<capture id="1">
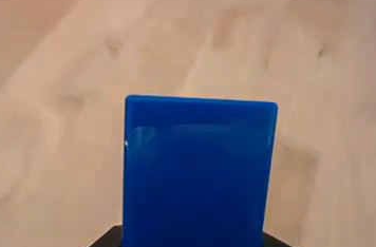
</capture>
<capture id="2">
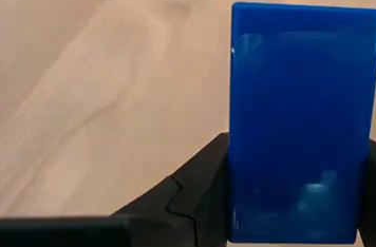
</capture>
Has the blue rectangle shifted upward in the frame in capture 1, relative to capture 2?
No.
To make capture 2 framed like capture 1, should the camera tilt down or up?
Up.
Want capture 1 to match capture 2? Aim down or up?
Down.
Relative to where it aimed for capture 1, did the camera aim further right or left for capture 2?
Left.
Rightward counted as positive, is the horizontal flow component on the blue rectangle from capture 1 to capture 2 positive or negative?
Positive.
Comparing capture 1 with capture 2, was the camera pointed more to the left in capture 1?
No.
